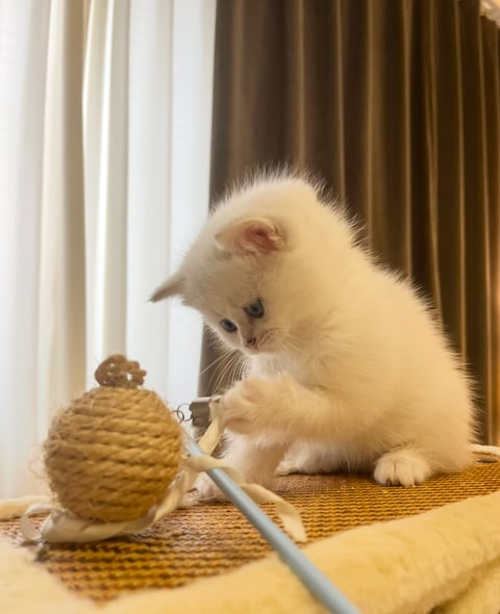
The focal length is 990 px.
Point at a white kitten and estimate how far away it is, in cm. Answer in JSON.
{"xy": [322, 346], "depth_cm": 51.9}
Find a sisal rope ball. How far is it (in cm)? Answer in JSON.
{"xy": [113, 448], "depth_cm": 38.2}
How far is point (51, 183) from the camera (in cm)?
70.9
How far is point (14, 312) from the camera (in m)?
0.679
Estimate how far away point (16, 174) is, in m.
0.689
